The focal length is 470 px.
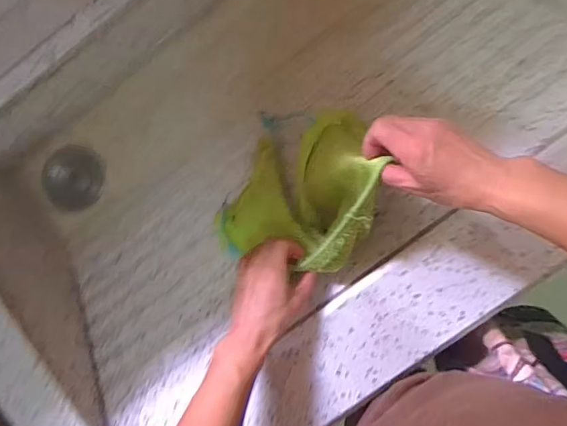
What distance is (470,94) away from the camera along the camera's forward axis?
22.57 inches

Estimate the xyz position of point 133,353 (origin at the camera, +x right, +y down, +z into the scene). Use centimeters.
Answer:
(-20.1, 18.8, 64.6)

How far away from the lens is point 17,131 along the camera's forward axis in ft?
2.209

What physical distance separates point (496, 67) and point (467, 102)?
0.200 ft

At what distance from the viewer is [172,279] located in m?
0.666

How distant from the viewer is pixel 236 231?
2.089 feet

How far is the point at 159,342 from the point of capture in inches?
25.08

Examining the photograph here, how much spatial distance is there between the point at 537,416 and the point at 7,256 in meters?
0.666

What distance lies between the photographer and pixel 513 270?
504 millimetres

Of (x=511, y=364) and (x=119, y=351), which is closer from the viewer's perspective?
(x=511, y=364)

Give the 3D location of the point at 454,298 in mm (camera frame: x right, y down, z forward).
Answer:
(192, 95, 520)

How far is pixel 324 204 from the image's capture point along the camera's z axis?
0.558 meters

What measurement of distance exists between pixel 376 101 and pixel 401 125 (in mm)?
257

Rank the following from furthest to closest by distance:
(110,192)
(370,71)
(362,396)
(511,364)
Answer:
(110,192) → (370,71) → (362,396) → (511,364)

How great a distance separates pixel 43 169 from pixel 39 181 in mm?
20

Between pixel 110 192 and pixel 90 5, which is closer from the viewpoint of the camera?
pixel 90 5

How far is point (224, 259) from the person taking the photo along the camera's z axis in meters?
0.641

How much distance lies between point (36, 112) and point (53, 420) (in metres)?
0.405

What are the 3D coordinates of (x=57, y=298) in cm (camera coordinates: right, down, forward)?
(-32.0, 12.0, 68.4)

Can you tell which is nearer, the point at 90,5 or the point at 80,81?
the point at 90,5

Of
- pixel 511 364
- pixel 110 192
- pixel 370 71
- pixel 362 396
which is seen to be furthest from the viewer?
pixel 110 192

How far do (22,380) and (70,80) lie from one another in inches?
15.38

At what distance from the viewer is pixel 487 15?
60.3 cm
